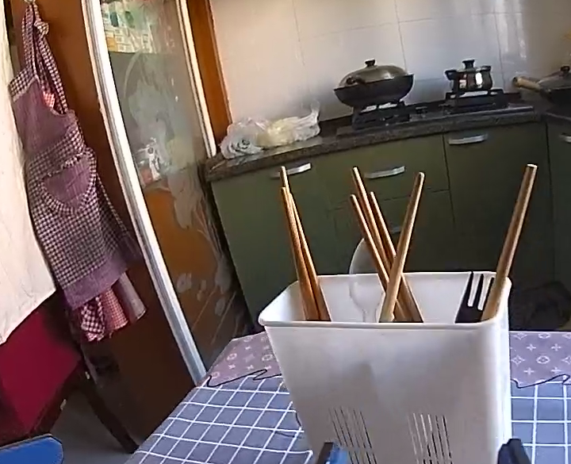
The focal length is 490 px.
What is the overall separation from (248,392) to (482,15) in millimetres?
2142

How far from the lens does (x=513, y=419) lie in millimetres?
345

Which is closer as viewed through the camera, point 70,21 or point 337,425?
point 337,425

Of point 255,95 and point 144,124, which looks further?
point 255,95

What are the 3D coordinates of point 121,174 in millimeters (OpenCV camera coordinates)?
(-444, -167, 1266)

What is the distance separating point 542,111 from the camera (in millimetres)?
1618

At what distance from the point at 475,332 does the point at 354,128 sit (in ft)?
5.718

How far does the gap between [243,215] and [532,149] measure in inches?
43.97

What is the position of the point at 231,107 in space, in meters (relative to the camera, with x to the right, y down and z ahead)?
(-0.274, -0.596, 2.291)

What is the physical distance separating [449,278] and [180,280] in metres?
1.285

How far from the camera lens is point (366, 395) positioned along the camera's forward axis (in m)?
0.269

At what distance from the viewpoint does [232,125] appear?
6.793 ft

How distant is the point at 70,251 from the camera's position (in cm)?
128.8

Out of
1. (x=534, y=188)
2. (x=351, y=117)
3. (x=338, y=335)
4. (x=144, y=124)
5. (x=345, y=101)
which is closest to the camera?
(x=338, y=335)

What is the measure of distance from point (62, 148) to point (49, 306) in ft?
1.581

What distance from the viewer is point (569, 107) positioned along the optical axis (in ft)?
5.208

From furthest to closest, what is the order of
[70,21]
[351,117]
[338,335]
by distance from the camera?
[351,117]
[70,21]
[338,335]

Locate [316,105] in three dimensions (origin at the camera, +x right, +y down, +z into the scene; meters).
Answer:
(0.110, -0.532, 2.020)

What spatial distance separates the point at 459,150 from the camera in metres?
1.697

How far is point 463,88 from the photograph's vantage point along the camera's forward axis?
1.871 meters

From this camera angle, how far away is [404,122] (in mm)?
1807

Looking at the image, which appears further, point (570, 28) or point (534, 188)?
point (570, 28)

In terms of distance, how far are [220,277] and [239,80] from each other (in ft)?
3.169
